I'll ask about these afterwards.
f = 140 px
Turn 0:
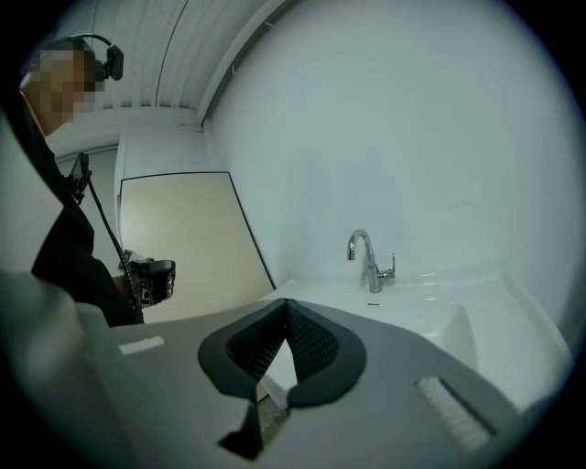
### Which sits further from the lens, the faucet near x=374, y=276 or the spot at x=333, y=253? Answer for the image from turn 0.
The spot at x=333, y=253.

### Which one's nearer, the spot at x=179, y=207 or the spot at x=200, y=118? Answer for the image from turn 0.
The spot at x=179, y=207.

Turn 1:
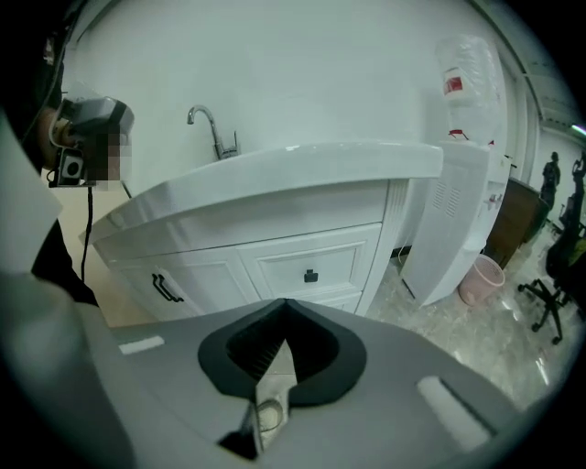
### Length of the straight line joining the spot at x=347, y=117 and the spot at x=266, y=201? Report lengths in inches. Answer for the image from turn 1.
About 24.2 inches.

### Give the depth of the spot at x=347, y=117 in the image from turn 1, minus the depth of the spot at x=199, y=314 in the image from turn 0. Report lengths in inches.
-7.3 inches.

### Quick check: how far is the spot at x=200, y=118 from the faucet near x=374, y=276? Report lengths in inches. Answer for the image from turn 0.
About 89.9 inches.

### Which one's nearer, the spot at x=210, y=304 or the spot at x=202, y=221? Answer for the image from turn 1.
The spot at x=202, y=221.

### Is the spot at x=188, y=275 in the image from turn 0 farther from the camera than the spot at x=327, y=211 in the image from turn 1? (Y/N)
Y.

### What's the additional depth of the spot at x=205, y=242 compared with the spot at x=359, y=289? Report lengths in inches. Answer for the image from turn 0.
About 12.9 inches.

